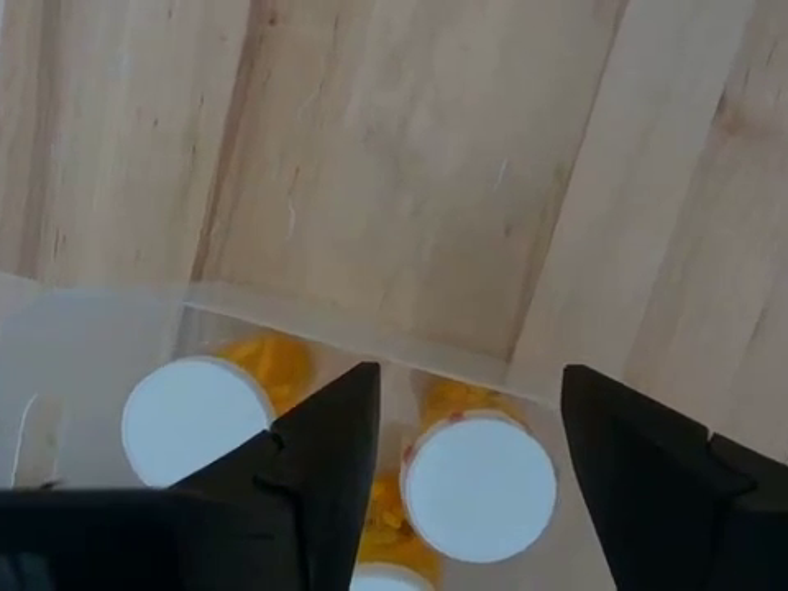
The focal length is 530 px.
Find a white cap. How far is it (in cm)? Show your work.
Position in the image: (199, 409)
Endpoints: (125, 450), (248, 377)
Size in the image = sqrt((248 - 125)**2 + (450 - 377)**2) = 143 px
Actual size ~ 4.4 cm
Depth = focal length * actual size / size in the image = 530 * 4.4 / 143 = 16.3 cm
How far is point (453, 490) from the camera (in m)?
0.158
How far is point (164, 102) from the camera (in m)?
0.209
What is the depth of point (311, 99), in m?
0.209
